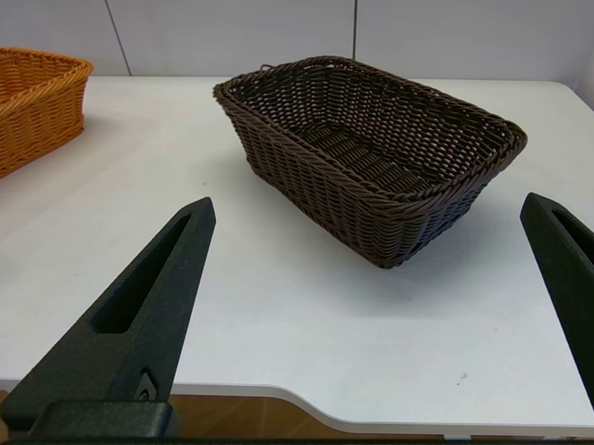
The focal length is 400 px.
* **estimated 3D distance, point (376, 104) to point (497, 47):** 328 mm
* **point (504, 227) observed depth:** 367 mm
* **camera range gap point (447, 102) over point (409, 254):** 55 mm
